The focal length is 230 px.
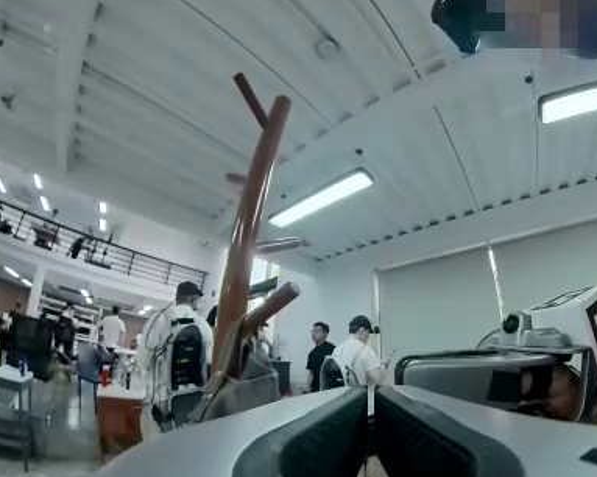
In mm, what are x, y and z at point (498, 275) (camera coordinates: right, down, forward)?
(2374, 396, 2139)

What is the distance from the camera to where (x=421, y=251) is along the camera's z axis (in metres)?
2.868

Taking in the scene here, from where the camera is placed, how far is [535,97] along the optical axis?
1049 mm

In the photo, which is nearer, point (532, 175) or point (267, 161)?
point (267, 161)

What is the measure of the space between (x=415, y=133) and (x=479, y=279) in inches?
78.61

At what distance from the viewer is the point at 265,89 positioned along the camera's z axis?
1.640 meters

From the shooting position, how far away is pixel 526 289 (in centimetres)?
183.9

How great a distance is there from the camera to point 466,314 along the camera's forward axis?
2305 mm

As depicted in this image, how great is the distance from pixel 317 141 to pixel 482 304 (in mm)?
2630

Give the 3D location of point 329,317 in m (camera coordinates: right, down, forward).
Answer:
(0.477, 1.295, 3.725)

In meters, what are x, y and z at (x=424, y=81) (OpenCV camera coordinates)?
(0.752, -1.073, 1.275)

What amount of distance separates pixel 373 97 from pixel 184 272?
382.8 centimetres

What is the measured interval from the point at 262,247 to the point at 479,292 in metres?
3.018

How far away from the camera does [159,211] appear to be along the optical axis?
301.7 centimetres

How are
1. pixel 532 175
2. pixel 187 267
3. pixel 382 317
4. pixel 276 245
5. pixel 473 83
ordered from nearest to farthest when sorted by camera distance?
1. pixel 276 245
2. pixel 473 83
3. pixel 532 175
4. pixel 382 317
5. pixel 187 267

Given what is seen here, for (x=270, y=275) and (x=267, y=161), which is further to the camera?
(x=270, y=275)

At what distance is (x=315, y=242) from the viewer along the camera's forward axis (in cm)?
368.8

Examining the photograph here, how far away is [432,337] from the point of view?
2.546 meters

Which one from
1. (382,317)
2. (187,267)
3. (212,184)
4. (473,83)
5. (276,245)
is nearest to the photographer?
(276,245)

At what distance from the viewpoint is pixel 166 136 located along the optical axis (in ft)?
7.010

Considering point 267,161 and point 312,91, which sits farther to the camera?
point 312,91

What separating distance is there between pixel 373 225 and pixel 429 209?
77.9cm

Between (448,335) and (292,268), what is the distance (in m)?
2.602
